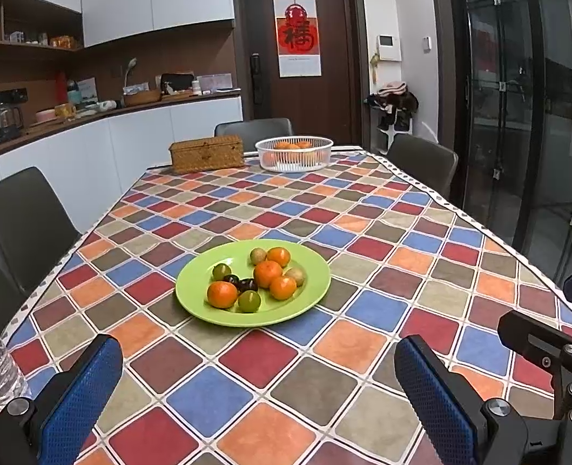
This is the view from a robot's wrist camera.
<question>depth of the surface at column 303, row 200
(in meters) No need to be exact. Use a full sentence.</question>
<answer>The surface at column 303, row 200 lies at roughly 0.79 meters from the camera.</answer>
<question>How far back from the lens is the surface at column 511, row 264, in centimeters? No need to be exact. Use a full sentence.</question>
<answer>In this image, the depth of the surface at column 511, row 264 is roughly 49 centimeters.</answer>
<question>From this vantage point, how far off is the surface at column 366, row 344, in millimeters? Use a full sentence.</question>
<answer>The surface at column 366, row 344 appears at a camera distance of 360 millimeters.</answer>
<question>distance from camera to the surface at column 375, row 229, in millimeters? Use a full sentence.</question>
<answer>The camera sees the surface at column 375, row 229 at a depth of 635 millimeters.</answer>
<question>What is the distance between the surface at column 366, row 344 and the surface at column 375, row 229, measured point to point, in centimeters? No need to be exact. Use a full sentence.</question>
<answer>The surface at column 375, row 229 lies at a distance from the surface at column 366, row 344 of about 32 centimeters.</answer>
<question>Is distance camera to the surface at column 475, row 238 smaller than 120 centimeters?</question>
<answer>yes</answer>
